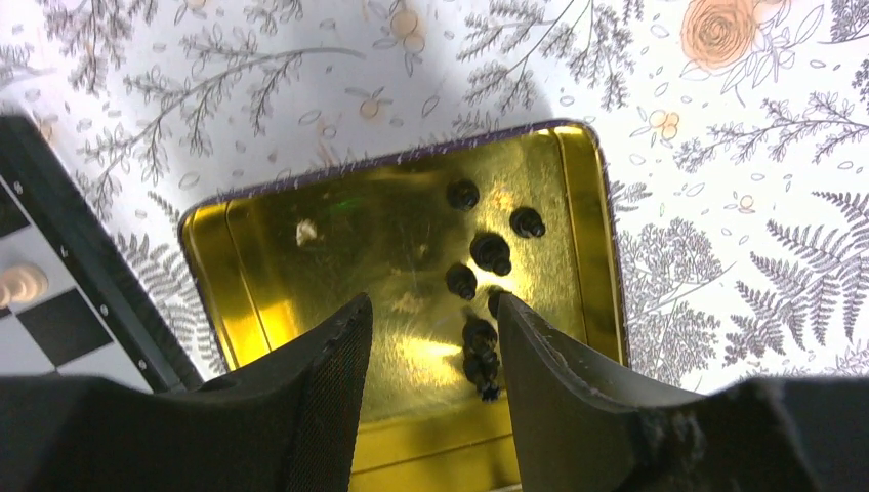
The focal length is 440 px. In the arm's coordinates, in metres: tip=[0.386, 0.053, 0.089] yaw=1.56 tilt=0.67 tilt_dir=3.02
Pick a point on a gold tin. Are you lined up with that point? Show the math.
Gold tin: at (336, 235)
Spot straight below the gripper: (425, 254)
Error right in the image ≈ -0.044 m
Error up in the image ≈ 0.012 m
Image right, in the arm's axes = (cos(yaw), sin(yaw)) = (cos(1.56), sin(1.56)) = (0.011, 1.000)
Image up, in the arm's axes = (-sin(yaw), cos(yaw)) = (-1.000, 0.011)
Move = error right × image right + error up × image up = -0.044 × (0.011, 1.000) + 0.012 × (-1.000, 0.011) = (-0.012, -0.044) m
Goal = tip + move = (0.386, 0.053) + (-0.012, -0.044) = (0.374, 0.009) m
Distance to move = √((-0.012)² + (-0.044)²) = 0.046 m
Lined up (within 0.02 m)? 0.046 ≥ 0.02, so no
